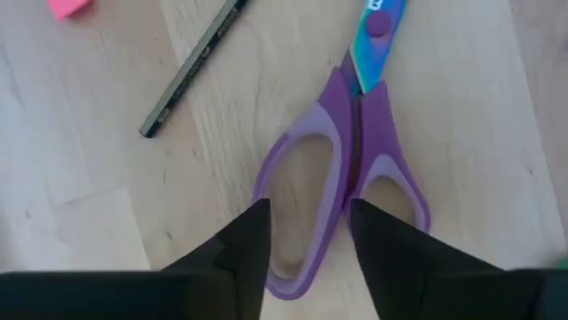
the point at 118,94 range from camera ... 13.8 centimeters
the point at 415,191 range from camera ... 11.5 centimeters
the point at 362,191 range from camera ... 11.1 centimeters
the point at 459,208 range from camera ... 11.6 centimeters
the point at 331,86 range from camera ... 11.0 centimeters
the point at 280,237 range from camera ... 13.1 centimeters
